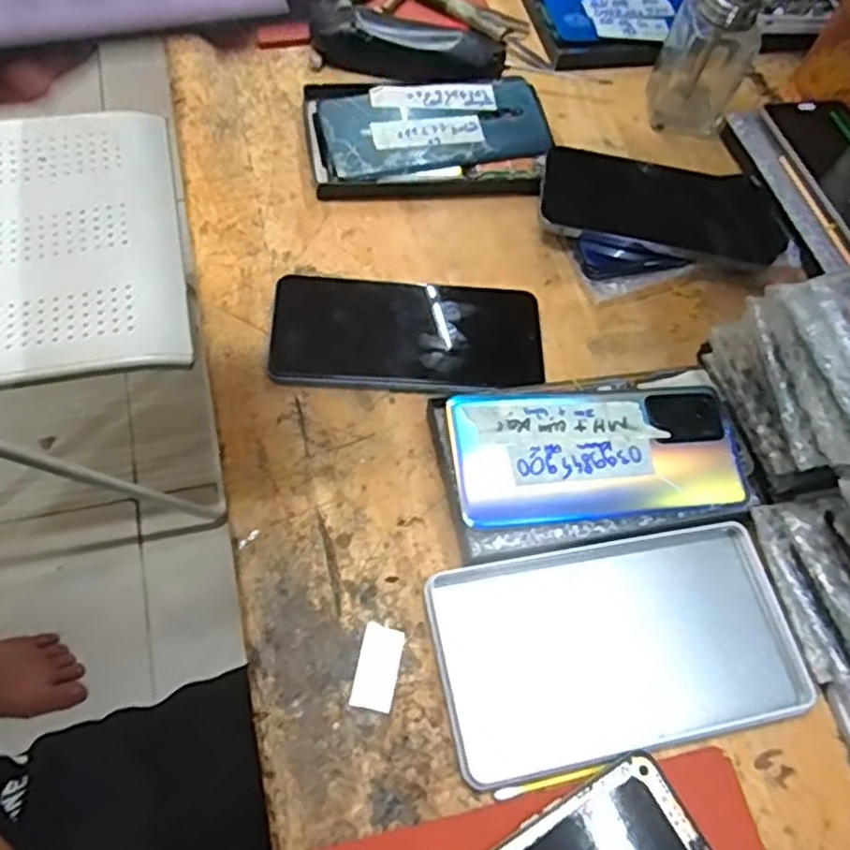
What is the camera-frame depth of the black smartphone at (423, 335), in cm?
44.2
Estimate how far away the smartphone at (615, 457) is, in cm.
40.6
